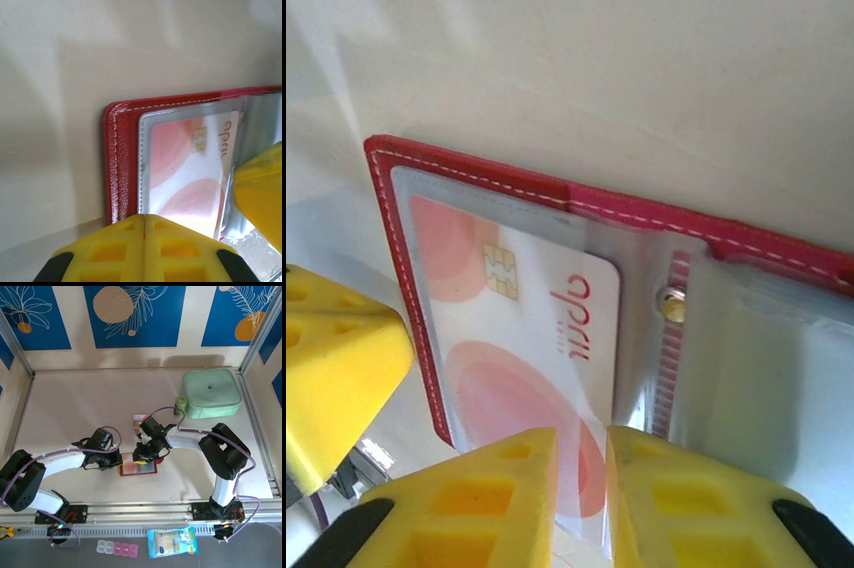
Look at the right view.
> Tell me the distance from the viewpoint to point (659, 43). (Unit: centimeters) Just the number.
6.0
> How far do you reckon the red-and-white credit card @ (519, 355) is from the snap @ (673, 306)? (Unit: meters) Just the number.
0.041
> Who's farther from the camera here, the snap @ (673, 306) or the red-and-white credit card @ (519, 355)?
red-and-white credit card
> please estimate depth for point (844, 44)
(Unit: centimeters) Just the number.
4.8
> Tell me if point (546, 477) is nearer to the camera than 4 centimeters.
No
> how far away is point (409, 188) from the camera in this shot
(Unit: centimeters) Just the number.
10.3
